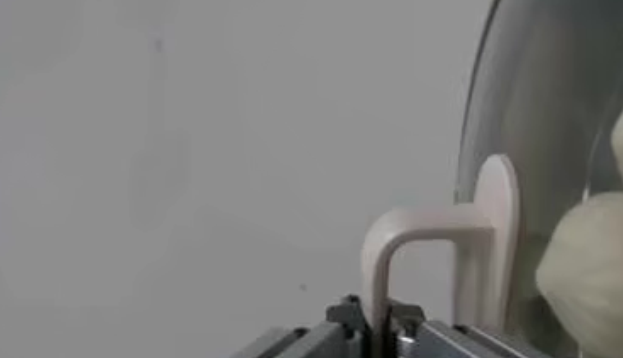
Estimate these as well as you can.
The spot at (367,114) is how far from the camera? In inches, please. About 20.3 inches.
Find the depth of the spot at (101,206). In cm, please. About 54.2 centimeters from the camera.
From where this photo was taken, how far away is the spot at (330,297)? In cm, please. Estimated at 54.4 centimeters.
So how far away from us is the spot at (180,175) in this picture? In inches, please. Around 21.0 inches.
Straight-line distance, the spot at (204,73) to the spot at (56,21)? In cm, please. Estimated: 14.3 centimeters.
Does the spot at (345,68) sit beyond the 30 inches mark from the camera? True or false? False
